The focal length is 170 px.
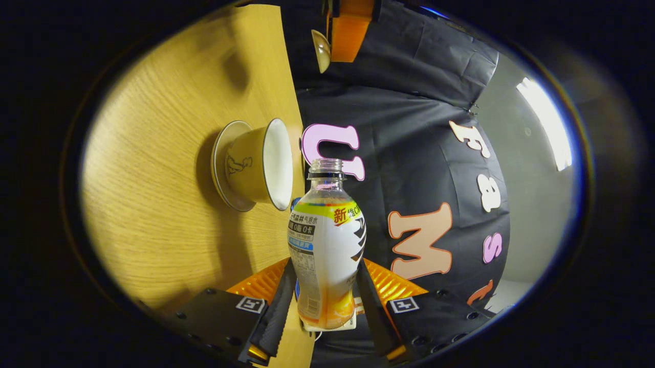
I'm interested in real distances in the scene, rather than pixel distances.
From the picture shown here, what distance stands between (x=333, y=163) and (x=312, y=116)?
0.718 metres

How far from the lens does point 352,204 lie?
0.367 ft

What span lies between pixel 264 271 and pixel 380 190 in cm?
62.1

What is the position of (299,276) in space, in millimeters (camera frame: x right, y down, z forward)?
(-23, 77, 108)

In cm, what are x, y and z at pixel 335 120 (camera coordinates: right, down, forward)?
(3.5, -36.7, 72.0)

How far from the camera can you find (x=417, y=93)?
71.8cm

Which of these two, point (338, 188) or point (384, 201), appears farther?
point (384, 201)

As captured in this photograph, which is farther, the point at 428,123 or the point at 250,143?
the point at 428,123

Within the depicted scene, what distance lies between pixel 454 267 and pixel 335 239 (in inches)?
32.54

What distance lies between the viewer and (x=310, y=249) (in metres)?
0.094

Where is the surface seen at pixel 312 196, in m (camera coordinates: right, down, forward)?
(-0.011, 0.006, 0.110)

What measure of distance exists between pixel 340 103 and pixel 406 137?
1.248 feet

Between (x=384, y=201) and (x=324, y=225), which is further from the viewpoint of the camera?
(x=384, y=201)

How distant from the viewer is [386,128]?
2.265 feet

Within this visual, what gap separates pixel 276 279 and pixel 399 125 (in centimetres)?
82.6

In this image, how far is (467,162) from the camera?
2.110ft

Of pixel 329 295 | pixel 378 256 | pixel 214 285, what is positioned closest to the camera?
pixel 214 285

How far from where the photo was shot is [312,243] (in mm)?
93

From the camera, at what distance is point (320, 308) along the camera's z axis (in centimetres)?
10.0

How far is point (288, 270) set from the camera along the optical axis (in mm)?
105

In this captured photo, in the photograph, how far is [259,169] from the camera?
3.34 inches

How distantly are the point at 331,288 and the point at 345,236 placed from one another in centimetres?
4.9

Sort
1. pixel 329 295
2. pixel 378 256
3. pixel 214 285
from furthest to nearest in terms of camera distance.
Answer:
1. pixel 378 256
2. pixel 329 295
3. pixel 214 285
